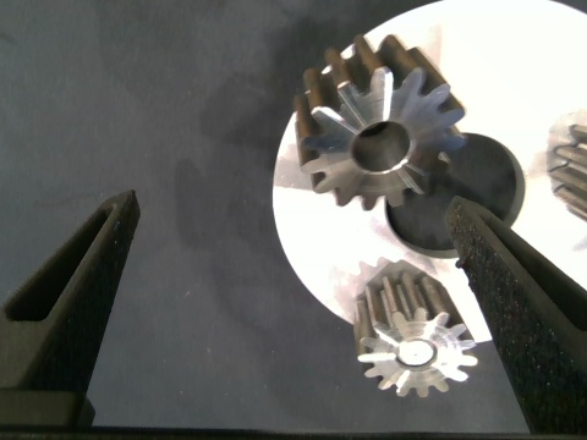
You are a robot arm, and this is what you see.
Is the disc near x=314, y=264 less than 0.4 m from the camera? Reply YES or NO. YES
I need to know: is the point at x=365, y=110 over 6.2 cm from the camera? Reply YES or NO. YES
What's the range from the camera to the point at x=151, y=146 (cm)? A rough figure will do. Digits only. 16
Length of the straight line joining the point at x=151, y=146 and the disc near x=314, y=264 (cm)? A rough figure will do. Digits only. 8
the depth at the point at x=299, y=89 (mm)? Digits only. 149
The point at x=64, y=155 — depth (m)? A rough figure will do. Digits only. 0.16
